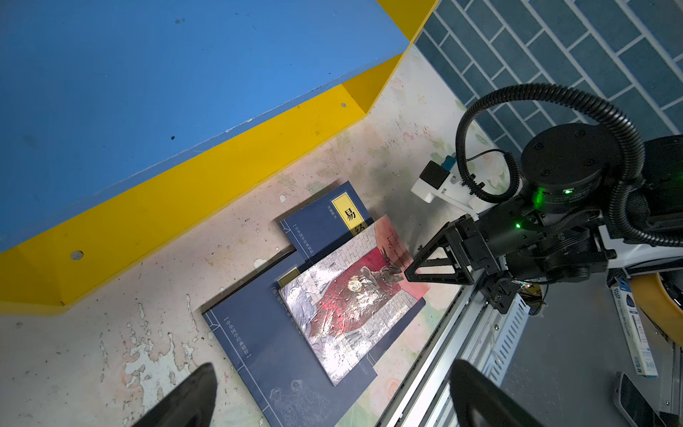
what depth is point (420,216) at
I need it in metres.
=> 0.448
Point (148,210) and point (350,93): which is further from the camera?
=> point (350,93)
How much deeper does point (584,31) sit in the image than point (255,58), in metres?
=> 0.225
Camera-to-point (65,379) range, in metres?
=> 0.229
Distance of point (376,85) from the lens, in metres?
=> 0.410
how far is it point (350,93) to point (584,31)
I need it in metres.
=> 0.464
